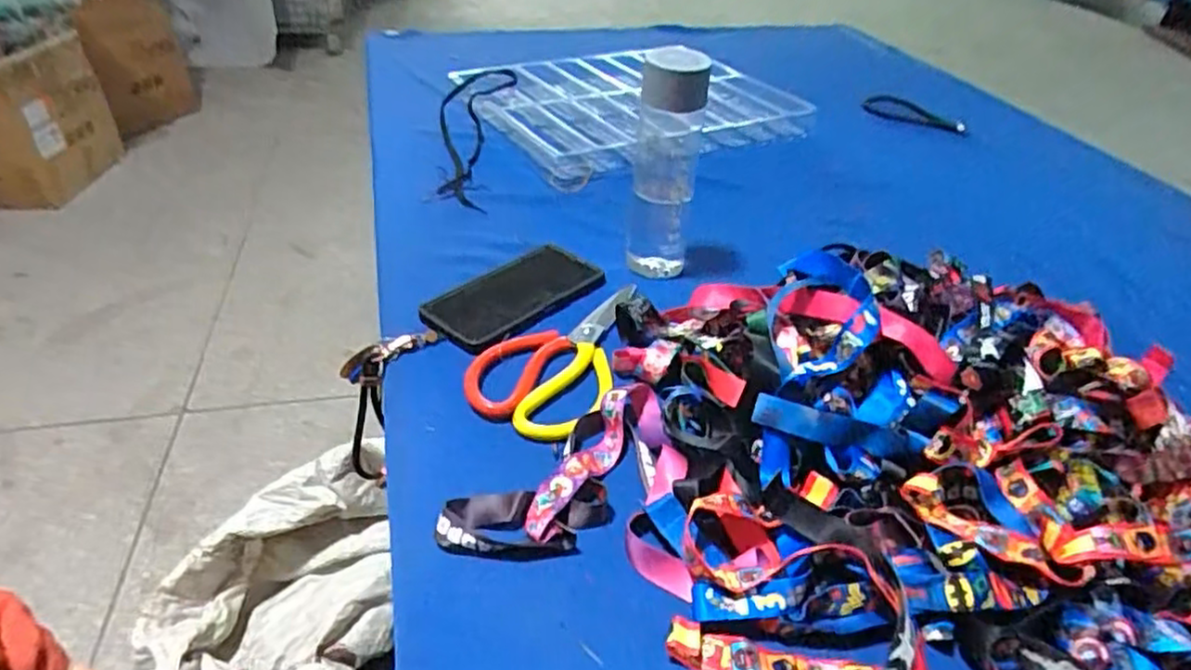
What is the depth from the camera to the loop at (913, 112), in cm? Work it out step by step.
Edge pixels: (861, 103), (965, 126)
Actual span across the line of sight ~ 16.6 cm
Span in pixels = sqrt((965 - 861)**2 + (126 - 103)**2) = 107 px
Focal length ~ 710 px
Distance from the camera = focal length * actual span / span in pixels = 710 * 16.6 / 107 = 110.1 cm
